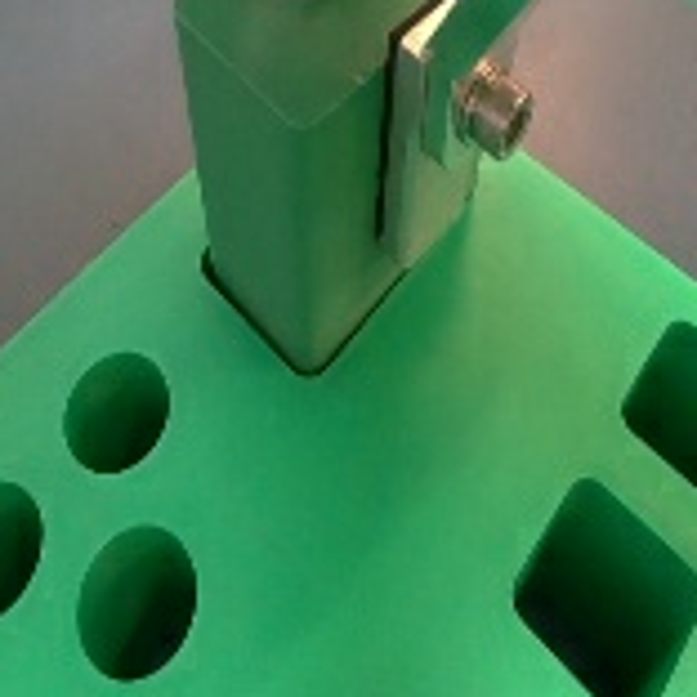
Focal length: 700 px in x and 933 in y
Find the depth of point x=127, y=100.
about 259 millimetres
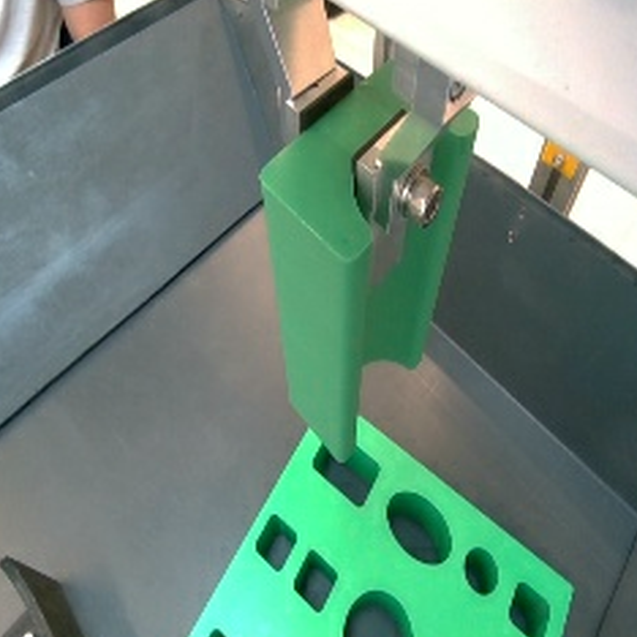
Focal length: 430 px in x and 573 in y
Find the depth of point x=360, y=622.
about 358 millimetres
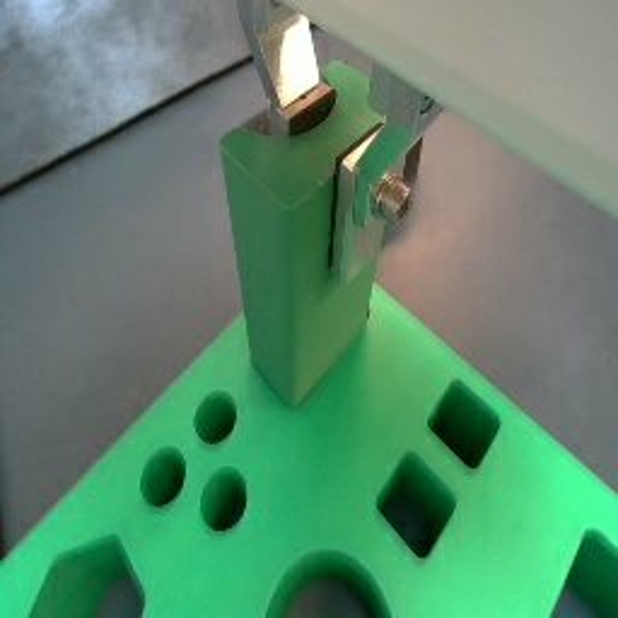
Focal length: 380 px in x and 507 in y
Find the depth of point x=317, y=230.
about 129 millimetres
